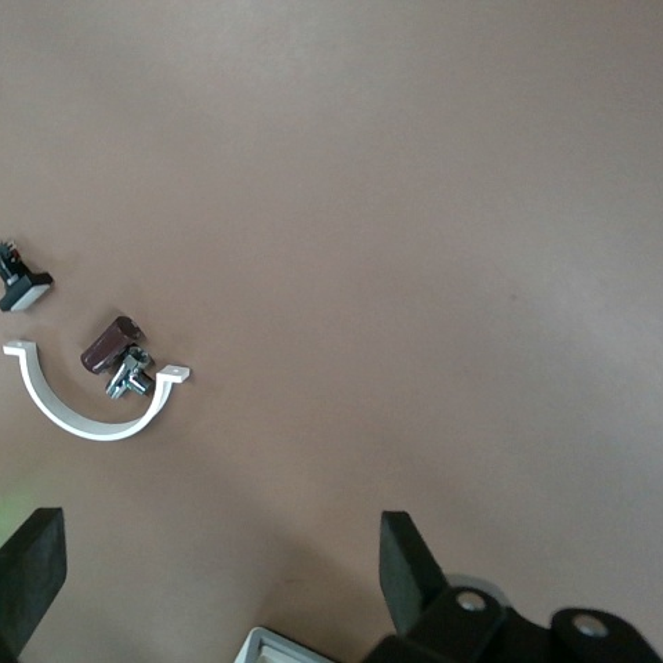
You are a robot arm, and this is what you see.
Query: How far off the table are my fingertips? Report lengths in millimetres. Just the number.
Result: 343
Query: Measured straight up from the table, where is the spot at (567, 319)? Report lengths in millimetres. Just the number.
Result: 0
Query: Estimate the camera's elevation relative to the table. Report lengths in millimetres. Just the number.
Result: 473
